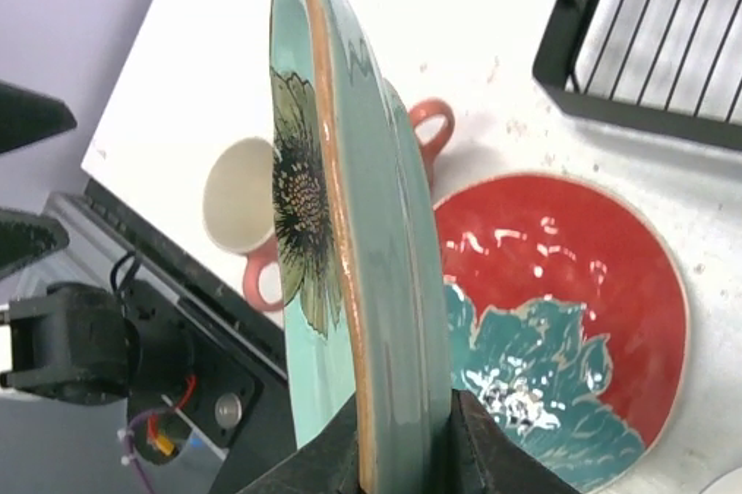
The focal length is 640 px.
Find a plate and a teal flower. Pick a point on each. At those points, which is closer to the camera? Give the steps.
Plate: pixel (354, 219), depth: about 9.5 cm
Teal flower: pixel (527, 363), depth: about 41.5 cm
Depths: 9.5 < 41.5
Answer: plate
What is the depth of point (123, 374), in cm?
47.9
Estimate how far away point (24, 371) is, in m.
0.444
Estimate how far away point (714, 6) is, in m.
0.391
